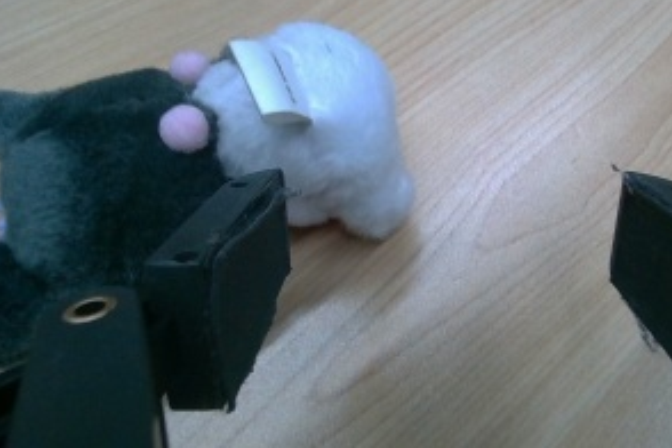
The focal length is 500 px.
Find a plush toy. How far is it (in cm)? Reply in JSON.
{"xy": [296, 88], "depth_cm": 10.6}
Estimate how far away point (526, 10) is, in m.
0.200
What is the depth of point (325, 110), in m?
0.110
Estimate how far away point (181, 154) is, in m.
0.114
